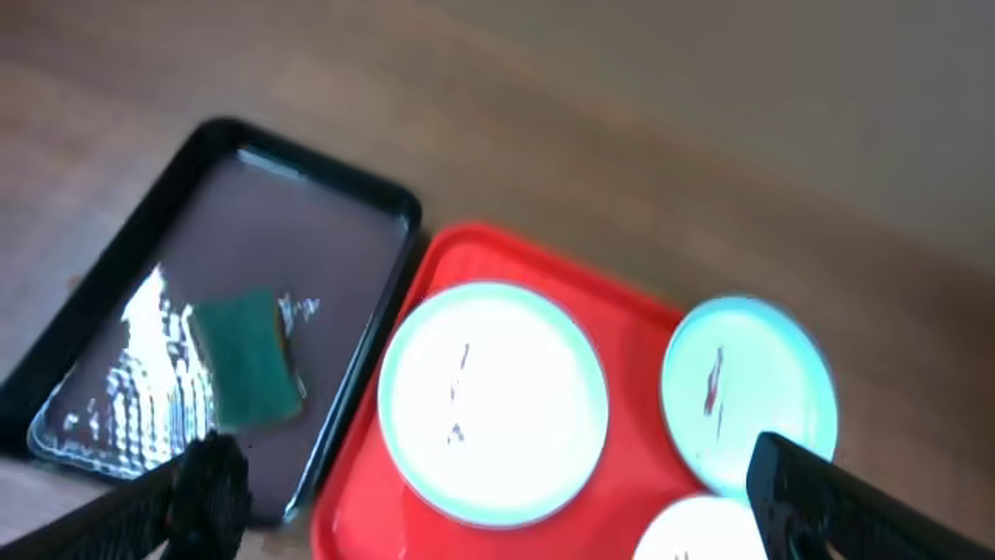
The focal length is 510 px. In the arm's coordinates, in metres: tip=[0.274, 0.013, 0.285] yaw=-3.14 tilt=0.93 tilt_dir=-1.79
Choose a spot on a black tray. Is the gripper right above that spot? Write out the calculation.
Black tray: pixel (94, 311)
Where the gripper would land: (373, 499)
Error right in the image ≈ -0.201 m
Error up in the image ≈ 0.112 m
Image right, in the arm's axes = (cos(yaw), sin(yaw)) = (cos(-3.14), sin(-3.14)) = (-1.000, -0.002)
Image up, in the arm's axes = (-sin(yaw), cos(yaw)) = (0.002, -1.000)
Move = error right · image right + error up · image up = -0.201 · (-1.000, -0.002) + 0.112 · (0.002, -1.000) = (0.201, -0.112) m
New position = tip + move = (0.274, 0.013) + (0.201, -0.112) = (0.475, -0.099) m
Length of the move = √(0.201² + (-0.112)²) = 0.230 m
Lined up (within 0.02 m)? 0.230 ≥ 0.02, so no
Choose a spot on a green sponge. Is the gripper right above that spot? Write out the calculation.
Green sponge: pixel (249, 361)
Where the gripper would land: (373, 499)
Error right in the image ≈ -0.094 m
Error up in the image ≈ 0.084 m
Image right, in the arm's axes = (cos(yaw), sin(yaw)) = (cos(-3.14), sin(-3.14)) = (-1.000, -0.002)
Image up, in the arm's axes = (-sin(yaw), cos(yaw)) = (0.002, -1.000)
Move = error right · image right + error up · image up = -0.094 · (-1.000, -0.002) + 0.084 · (0.002, -1.000) = (0.094, -0.084) m
New position = tip + move = (0.274, 0.013) + (0.094, -0.084) = (0.368, -0.071) m
Length of the move = √(0.094² + (-0.084)²) = 0.126 m
Lined up (within 0.02 m)? 0.126 ≥ 0.02, so no
